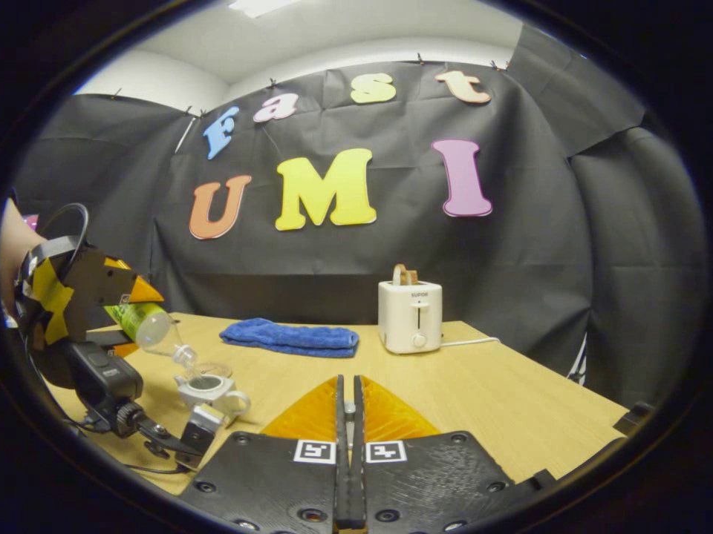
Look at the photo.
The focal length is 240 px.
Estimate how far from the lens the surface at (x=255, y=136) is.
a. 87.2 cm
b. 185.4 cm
a.
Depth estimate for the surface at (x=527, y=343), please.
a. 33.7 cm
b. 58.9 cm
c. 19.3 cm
b.
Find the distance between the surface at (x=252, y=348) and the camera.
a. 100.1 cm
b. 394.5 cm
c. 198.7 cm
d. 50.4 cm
d.
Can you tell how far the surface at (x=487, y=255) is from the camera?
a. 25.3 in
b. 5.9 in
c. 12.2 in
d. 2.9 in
a.
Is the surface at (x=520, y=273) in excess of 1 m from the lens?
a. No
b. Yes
a.
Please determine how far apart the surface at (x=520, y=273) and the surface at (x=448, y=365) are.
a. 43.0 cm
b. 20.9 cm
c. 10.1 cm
a.
